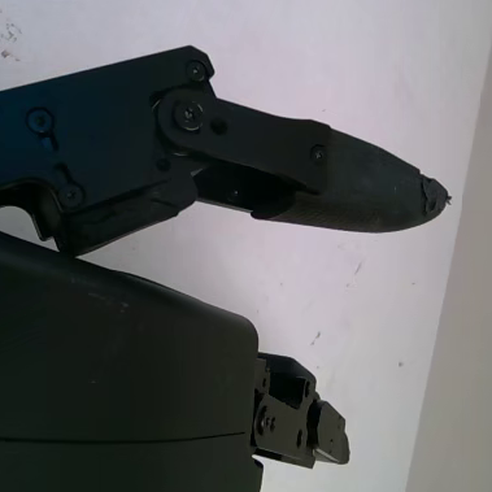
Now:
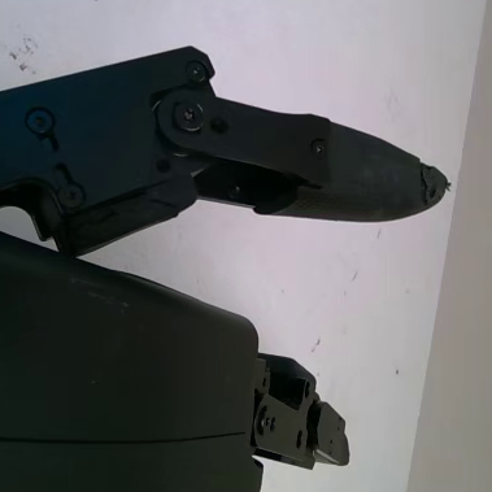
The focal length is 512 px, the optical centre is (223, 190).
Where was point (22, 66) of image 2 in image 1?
[4, 53]
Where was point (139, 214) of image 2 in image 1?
on the gripper
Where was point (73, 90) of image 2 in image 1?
on the gripper
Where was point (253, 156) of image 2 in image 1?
moved
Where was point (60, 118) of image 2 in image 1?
on the gripper
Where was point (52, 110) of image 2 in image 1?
on the gripper
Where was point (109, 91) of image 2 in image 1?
on the gripper
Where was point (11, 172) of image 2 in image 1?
on the gripper
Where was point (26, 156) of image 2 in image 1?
on the gripper
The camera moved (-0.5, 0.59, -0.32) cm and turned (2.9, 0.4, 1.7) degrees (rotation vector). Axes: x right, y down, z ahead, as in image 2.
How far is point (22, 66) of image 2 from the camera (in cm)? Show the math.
In image 1: (4, 53)
Lens distortion: small
Corrected for the turn = (4, 53) rotated by (-2.9, -0.4, -1.7) degrees = (-1, 87)
Shift in x = -1 - 22 = -23 px
Pixels from centre = -1 - 223 = -224 px
Depth = (focal length × move right - pixels from centre × move ahead) / shift = (512 × (-0.5) - (-224) × (-0.32)) / (-23) = (-256 - 71.68) / (-23) = -327.68 / (-23) = 14.2 cm
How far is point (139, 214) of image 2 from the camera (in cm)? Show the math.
In image 1: it moves with the camera, so can't triangulate
Estimated depth ≈ 7.9 cm
